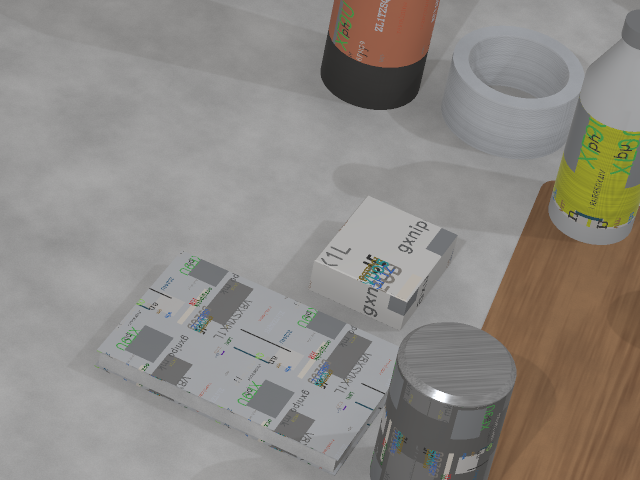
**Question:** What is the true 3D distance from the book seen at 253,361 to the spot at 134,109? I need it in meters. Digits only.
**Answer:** 0.28

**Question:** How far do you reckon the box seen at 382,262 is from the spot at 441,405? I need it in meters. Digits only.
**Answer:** 0.23

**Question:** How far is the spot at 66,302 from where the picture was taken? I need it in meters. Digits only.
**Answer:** 1.81

